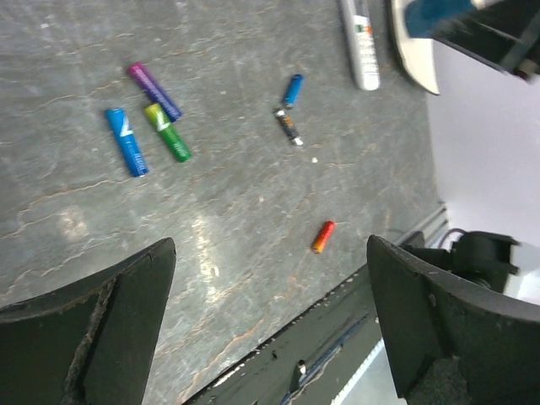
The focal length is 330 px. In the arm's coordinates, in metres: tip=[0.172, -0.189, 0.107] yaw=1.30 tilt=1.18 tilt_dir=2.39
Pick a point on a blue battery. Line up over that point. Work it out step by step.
Blue battery: at (116, 118)
Spot straight below the gripper: (154, 243)
Error right in the image ≈ -0.031 m
Error up in the image ≈ 0.075 m
Image right, in the arm's axes = (cos(yaw), sin(yaw)) = (cos(1.30), sin(1.30)) = (0.267, 0.964)
Image up, in the arm's axes = (-sin(yaw), cos(yaw)) = (-0.964, 0.267)
Move = error right × image right + error up × image up = -0.031 × (0.267, 0.964) + 0.075 × (-0.964, 0.267) = (-0.081, -0.010) m
Target = tip + move = (0.172, -0.189) + (-0.081, -0.010) = (0.091, -0.199) m
Length of the move = √((-0.081)² + (-0.010)²) = 0.082 m
Lined up before the move (within 0.02 m)? 0.082 ≥ 0.02, so no
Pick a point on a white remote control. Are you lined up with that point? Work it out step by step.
White remote control: at (359, 31)
Spot straight below the gripper: (154, 243)
Error right in the image ≈ 0.260 m
Error up in the image ≈ 0.262 m
Image right, in the arm's axes = (cos(yaw), sin(yaw)) = (cos(1.30), sin(1.30)) = (0.267, 0.964)
Image up, in the arm's axes = (-sin(yaw), cos(yaw)) = (-0.964, 0.267)
Move = error right × image right + error up × image up = 0.260 × (0.267, 0.964) + 0.262 × (-0.964, 0.267) = (-0.183, 0.321) m
Target = tip + move = (0.172, -0.189) + (-0.183, 0.321) = (-0.011, 0.132) m
Length of the move = √((-0.183)² + 0.321²) = 0.369 m
Lined up (within 0.02 m)? 0.369 ≥ 0.02, so no
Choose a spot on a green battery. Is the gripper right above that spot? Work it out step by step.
Green battery: at (154, 111)
Spot straight below the gripper: (154, 243)
Error right in the image ≈ -0.008 m
Error up in the image ≈ 0.085 m
Image right, in the arm's axes = (cos(yaw), sin(yaw)) = (cos(1.30), sin(1.30)) = (0.267, 0.964)
Image up, in the arm's axes = (-sin(yaw), cos(yaw)) = (-0.964, 0.267)
Move = error right × image right + error up × image up = -0.008 × (0.267, 0.964) + 0.085 × (-0.964, 0.267) = (-0.084, 0.015) m
Target = tip + move = (0.172, -0.189) + (-0.084, 0.015) = (0.088, -0.174) m
Length of the move = √((-0.084)² + 0.015²) = 0.085 m
Lined up (within 0.02 m)? 0.085 ≥ 0.02, so no
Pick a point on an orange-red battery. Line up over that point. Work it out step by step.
Orange-red battery: at (317, 246)
Spot straight below the gripper: (154, 243)
Error right in the image ≈ 0.184 m
Error up in the image ≈ -0.009 m
Image right, in the arm's axes = (cos(yaw), sin(yaw)) = (cos(1.30), sin(1.30)) = (0.267, 0.964)
Image up, in the arm's axes = (-sin(yaw), cos(yaw)) = (-0.964, 0.267)
Move = error right × image right + error up × image up = 0.184 × (0.267, 0.964) + (-0.009) × (-0.964, 0.267) = (0.058, 0.175) m
Target = tip + move = (0.172, -0.189) + (0.058, 0.175) = (0.230, -0.014) m
Length of the move = √(0.058² + 0.175²) = 0.184 m
Lined up before the move (within 0.02 m)? 0.184 ≥ 0.02, so no
